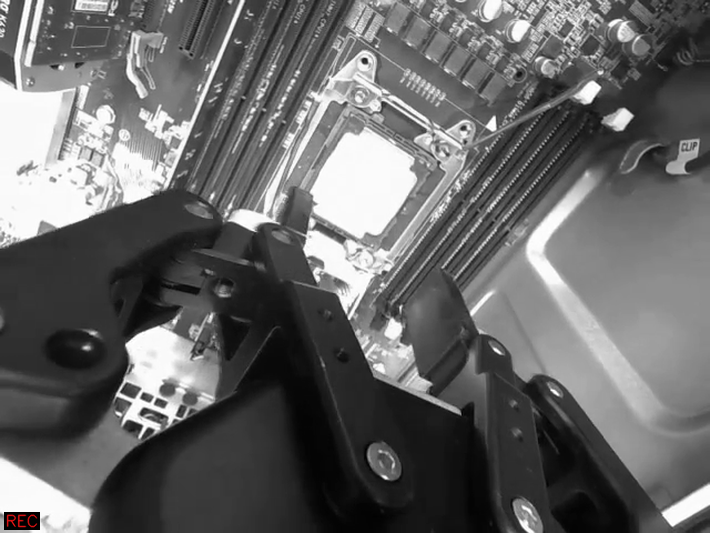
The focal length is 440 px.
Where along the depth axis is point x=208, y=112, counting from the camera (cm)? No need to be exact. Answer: Depth: 19 centimeters.
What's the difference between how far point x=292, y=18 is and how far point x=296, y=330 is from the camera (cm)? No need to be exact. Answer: Around 10 centimeters, I think.
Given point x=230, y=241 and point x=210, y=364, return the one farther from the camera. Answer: Point x=210, y=364 is the more distant one.
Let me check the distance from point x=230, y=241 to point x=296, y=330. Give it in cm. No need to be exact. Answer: Best guess: 4 centimeters.
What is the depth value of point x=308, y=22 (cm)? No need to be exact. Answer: That's 18 centimeters.
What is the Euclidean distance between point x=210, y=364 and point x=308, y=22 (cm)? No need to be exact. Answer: About 22 centimeters.
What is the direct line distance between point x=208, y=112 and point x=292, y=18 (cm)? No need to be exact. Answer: 5 centimeters
